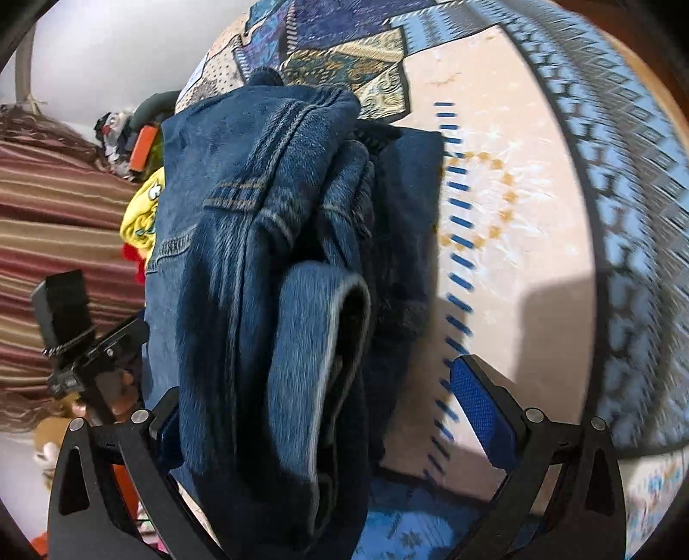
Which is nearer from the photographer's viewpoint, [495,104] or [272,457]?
[272,457]

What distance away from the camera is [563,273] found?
0.076 meters

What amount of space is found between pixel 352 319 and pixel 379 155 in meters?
0.104

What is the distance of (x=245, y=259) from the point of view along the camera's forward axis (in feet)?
0.261

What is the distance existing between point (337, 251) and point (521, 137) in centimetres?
11.0

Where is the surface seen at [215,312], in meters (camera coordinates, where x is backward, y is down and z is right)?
(-0.078, 0.009, -0.038)

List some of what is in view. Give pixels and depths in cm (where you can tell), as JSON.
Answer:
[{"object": "bedspread", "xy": [516, 194], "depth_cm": 9.5}, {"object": "striped blanket", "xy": [56, 224]}, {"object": "jeans", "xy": [267, 267], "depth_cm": 8.2}]

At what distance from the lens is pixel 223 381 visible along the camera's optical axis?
0.073m

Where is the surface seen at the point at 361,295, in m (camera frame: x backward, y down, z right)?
(-0.076, 0.003, 0.007)

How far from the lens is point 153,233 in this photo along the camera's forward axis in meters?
0.509

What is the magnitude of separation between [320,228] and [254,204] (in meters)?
0.024

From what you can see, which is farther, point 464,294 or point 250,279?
point 464,294

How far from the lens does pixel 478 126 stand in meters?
0.110

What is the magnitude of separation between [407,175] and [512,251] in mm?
64

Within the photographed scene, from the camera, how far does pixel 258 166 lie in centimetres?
8.9

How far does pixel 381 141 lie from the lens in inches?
5.49

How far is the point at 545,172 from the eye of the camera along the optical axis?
8.4cm

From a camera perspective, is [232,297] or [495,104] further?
[495,104]
